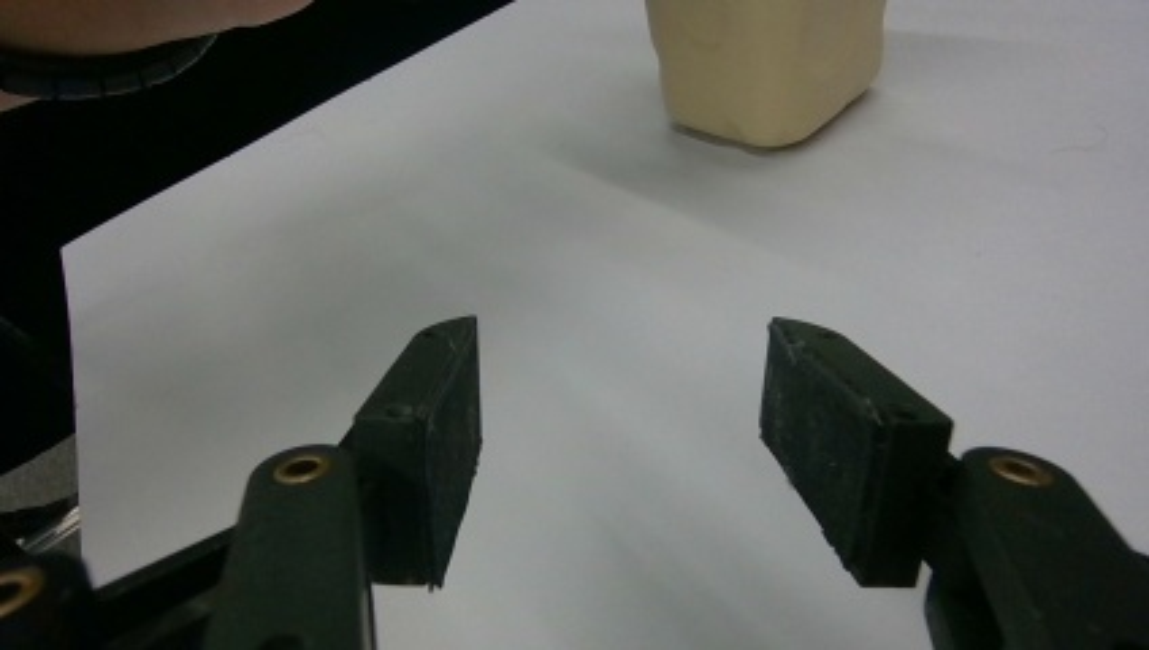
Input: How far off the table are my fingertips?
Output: 6.7 centimeters
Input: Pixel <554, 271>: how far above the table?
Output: 0.0 centimeters
